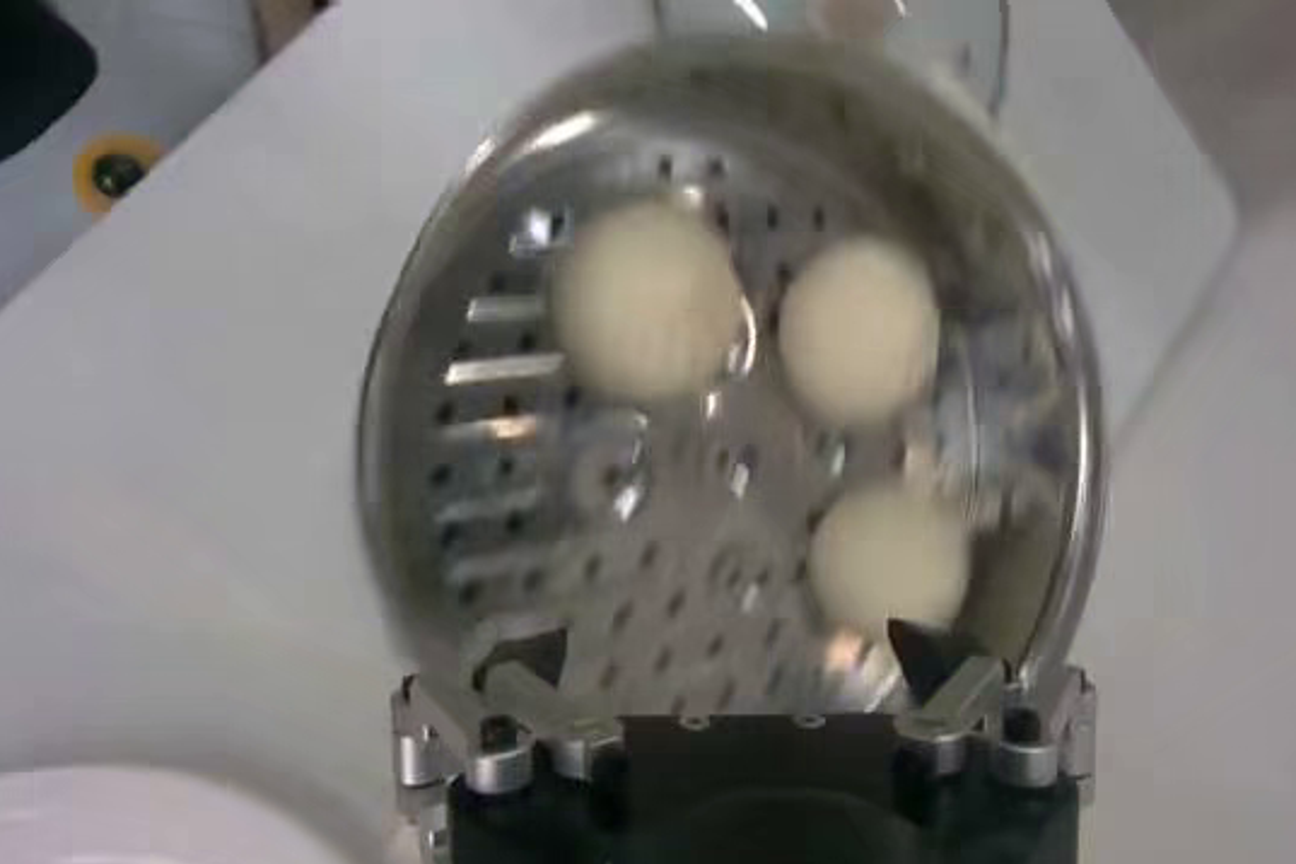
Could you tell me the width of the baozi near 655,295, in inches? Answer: 2.8
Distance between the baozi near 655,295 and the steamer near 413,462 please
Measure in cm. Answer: 10.9
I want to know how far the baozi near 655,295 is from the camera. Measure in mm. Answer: 291
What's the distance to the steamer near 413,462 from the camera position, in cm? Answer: 29.5
